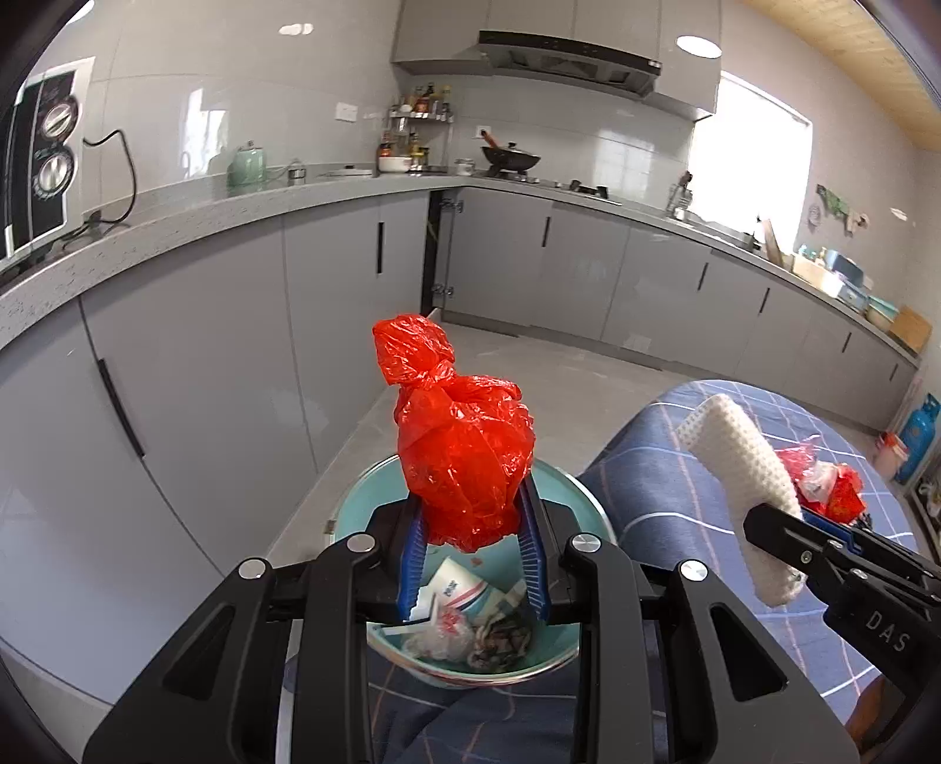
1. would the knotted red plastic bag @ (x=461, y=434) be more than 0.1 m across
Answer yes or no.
No
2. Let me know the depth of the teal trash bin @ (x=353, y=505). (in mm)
Around 269 mm.
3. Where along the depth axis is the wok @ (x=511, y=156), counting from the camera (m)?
About 1.537 m from the camera.
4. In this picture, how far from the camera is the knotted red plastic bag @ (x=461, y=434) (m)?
Roughly 0.097 m from the viewpoint.
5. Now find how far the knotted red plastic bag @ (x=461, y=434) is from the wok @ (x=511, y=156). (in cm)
Roughly 185.8 cm in a straight line.
